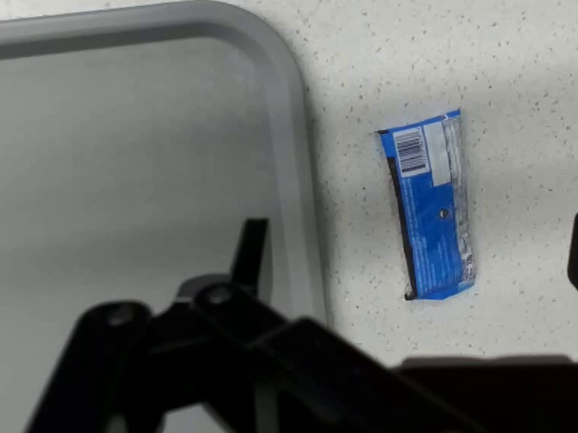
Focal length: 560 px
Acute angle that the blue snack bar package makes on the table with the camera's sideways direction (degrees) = 78
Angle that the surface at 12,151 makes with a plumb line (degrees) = 90
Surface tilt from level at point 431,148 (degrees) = 9
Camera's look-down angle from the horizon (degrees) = 66
